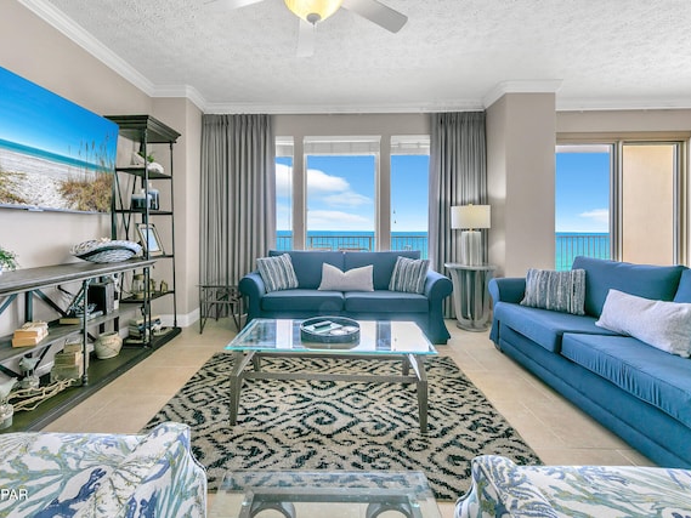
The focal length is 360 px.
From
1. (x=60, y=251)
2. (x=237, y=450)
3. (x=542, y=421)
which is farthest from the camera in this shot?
(x=60, y=251)

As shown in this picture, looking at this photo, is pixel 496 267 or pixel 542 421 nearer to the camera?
pixel 542 421

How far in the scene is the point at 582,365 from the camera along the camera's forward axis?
224cm

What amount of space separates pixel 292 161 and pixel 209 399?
3.39 metres

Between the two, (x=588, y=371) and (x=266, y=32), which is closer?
(x=588, y=371)

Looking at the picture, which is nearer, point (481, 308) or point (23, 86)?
point (23, 86)

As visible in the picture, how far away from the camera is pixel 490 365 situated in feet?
10.2

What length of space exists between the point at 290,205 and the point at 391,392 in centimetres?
307

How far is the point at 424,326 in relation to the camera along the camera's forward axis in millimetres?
3651

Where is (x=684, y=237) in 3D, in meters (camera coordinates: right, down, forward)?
(4.29, -0.28, 4.81)

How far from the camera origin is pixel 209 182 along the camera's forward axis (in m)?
4.68

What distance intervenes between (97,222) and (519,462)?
3.68m

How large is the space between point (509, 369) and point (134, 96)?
178 inches

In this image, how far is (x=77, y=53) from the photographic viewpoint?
2953 mm

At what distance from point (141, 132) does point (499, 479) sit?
3.87m

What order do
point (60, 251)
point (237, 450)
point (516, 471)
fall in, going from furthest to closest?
1. point (60, 251)
2. point (237, 450)
3. point (516, 471)

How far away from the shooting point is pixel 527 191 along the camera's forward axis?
4.24m

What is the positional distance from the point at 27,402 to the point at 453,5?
152 inches

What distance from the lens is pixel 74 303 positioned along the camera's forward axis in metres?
2.79

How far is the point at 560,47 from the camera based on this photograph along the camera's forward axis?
11.2 feet

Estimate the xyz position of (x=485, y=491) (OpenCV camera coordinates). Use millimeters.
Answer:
(317, 533, 845)

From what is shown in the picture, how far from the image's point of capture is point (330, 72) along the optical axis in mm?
3785

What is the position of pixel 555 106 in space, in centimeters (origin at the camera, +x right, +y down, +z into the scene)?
(249, -182, 443)
